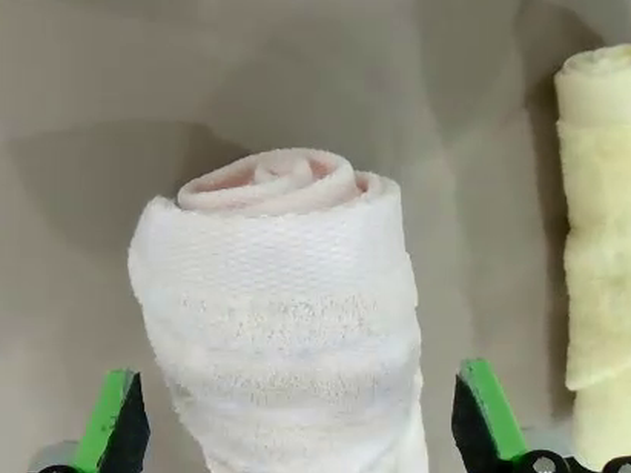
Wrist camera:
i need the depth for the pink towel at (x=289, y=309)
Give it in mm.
The pink towel at (x=289, y=309) sits about 126 mm away.
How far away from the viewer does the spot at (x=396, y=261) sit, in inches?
5.4 in.
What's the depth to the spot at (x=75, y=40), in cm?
That's 14.9 cm.
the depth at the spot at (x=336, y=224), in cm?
Around 12.3 cm.
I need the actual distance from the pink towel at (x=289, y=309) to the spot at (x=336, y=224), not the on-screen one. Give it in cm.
Approximately 2.2 cm.
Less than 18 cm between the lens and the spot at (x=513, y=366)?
no
